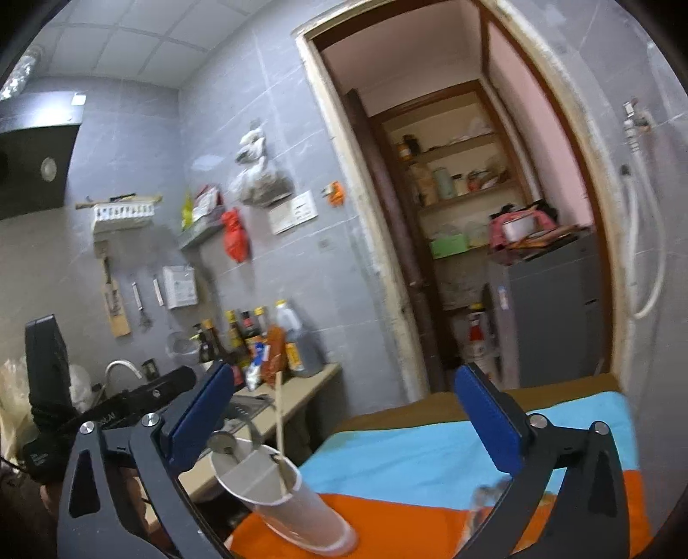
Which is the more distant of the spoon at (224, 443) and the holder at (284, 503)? the spoon
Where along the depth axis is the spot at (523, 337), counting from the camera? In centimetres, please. 87.0 centimetres
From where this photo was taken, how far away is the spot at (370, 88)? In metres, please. 1.682 metres
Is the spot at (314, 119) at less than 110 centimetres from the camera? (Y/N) Y
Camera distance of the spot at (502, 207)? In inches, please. 63.0 inches
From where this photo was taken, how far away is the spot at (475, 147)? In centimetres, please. 159.4 centimetres
